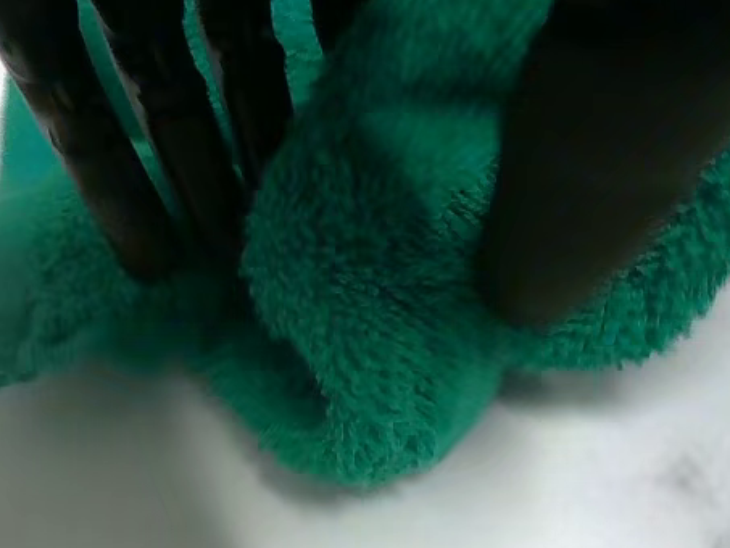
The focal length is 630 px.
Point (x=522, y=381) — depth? around 13.9 cm
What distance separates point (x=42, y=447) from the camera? around 11.2 cm
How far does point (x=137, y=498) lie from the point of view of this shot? around 10.5 cm
